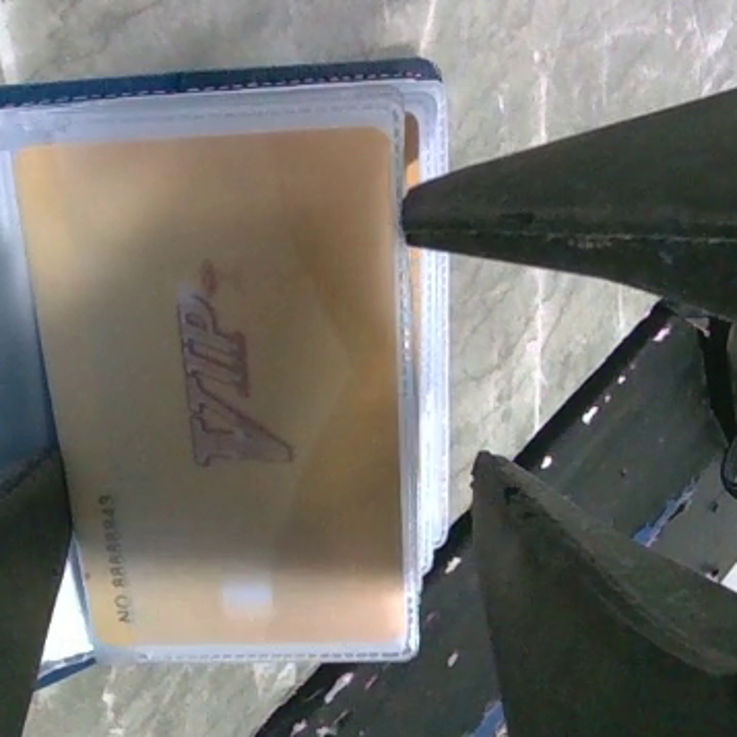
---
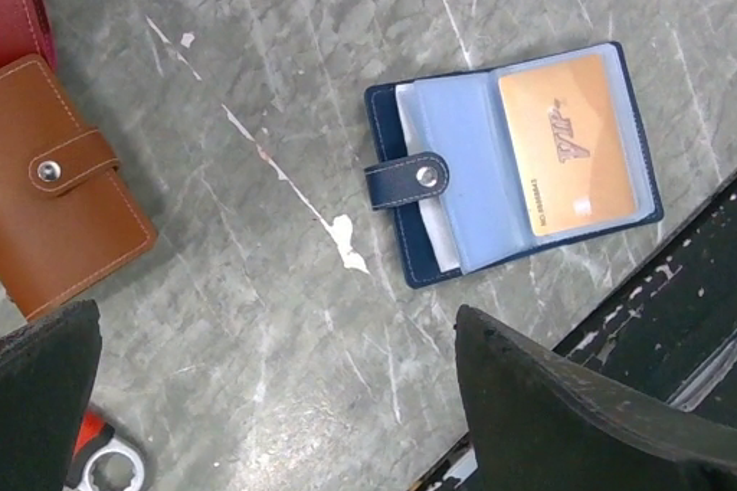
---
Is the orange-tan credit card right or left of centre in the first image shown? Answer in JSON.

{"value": "left"}

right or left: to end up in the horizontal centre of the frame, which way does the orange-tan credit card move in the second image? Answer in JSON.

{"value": "left"}

